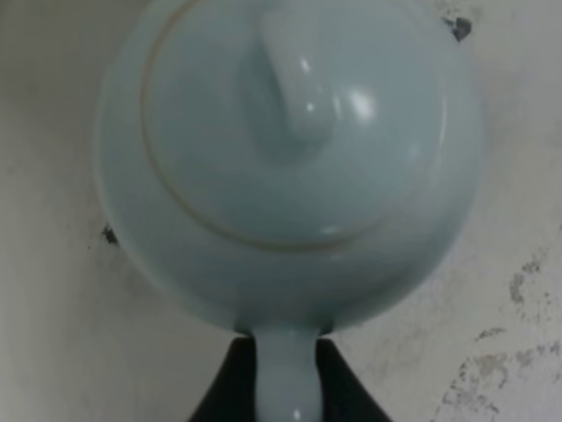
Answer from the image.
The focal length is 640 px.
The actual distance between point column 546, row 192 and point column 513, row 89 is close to 3 cm.
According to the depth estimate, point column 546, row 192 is 17 cm from the camera.
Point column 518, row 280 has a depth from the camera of 18 cm.
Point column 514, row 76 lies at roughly 17 cm from the camera.
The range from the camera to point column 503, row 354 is 18 cm.
